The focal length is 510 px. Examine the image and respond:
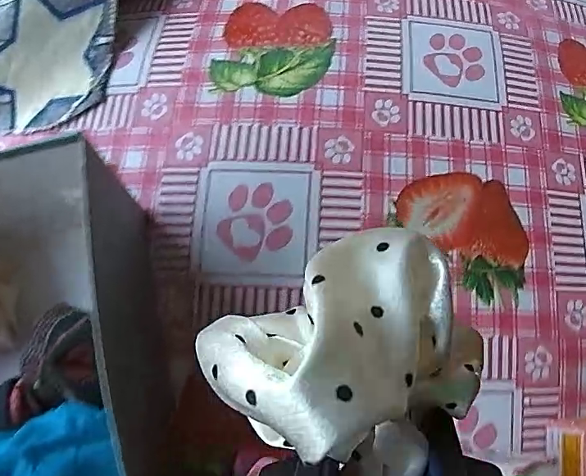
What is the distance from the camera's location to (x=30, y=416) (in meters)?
0.22

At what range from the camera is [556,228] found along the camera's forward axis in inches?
11.22

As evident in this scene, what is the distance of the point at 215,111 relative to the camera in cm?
31.5

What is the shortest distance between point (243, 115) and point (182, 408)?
17.9cm

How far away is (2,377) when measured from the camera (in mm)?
266

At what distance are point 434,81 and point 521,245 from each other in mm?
123

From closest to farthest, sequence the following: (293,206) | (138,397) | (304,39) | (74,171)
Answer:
(138,397) < (74,171) < (293,206) < (304,39)

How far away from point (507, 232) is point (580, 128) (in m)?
0.10

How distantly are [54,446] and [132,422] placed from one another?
0.04m

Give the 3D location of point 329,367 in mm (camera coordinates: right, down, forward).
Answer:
(6, 24, 90)

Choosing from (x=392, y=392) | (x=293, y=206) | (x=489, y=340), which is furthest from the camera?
(x=293, y=206)

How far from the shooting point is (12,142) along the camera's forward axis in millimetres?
313

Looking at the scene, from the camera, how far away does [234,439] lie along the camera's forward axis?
10.11 inches

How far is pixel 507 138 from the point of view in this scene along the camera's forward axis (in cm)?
30.4

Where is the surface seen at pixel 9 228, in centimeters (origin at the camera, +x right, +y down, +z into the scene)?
(-17.2, -1.0, 27.0)

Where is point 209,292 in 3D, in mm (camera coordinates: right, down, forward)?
(-48, 30, 281)

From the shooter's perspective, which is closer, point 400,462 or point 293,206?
point 400,462

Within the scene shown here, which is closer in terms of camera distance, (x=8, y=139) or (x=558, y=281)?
(x=558, y=281)

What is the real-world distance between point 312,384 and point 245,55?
0.925ft

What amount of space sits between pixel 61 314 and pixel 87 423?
0.257ft

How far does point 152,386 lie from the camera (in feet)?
0.75

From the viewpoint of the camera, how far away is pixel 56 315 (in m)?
0.25
